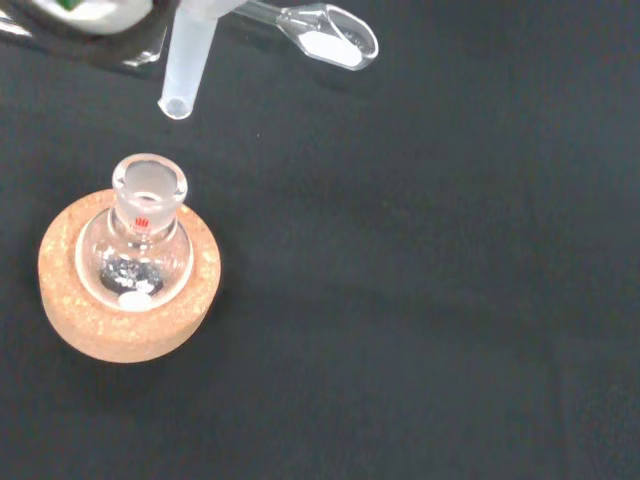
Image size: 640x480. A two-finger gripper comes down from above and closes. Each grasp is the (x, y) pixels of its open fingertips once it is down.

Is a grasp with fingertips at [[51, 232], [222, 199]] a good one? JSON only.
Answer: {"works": true}

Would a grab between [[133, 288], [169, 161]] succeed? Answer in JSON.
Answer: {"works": false, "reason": "blocked"}

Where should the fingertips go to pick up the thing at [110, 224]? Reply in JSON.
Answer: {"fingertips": [[54, 201], [221, 250]]}

